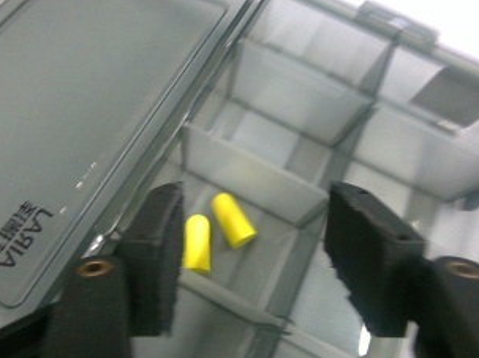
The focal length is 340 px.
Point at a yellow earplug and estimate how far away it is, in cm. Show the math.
Pixel: (236, 226)
Opposite edges: (215, 197), (245, 242)
Apparent size = sqrt((245 - 215)^2 + (242 - 197)^2) = 54 px
Physical size: about 2.4 cm
Distance = focal length * physical size / apparent size = 340 * 2.4 / 54 = 15.1 cm
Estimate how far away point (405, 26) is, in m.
0.172
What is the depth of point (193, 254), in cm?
14.5
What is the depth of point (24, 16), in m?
0.189
